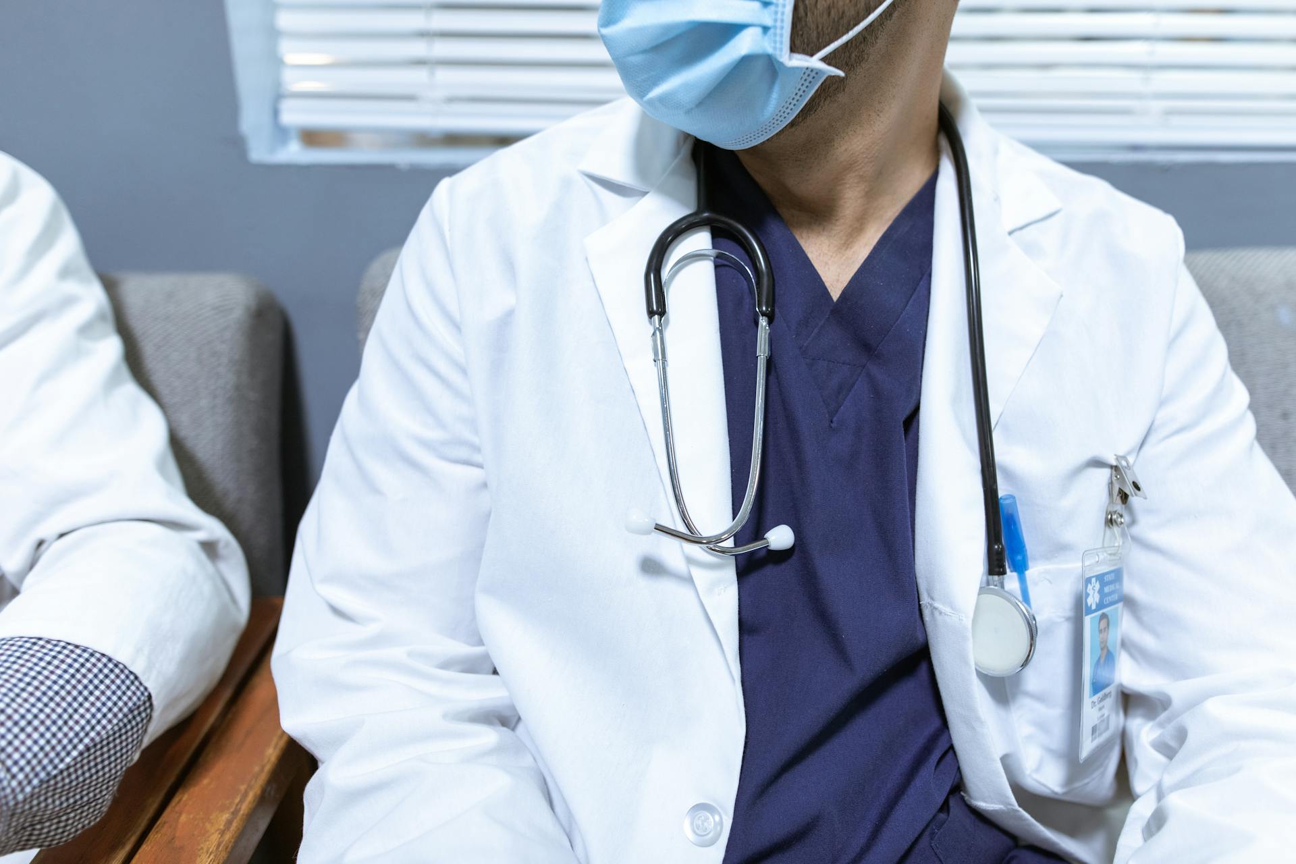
the blue pen est. width:
11 mm
est. length of the id badge:
107 mm
the stethoscope chest piece breadth:
43 mm
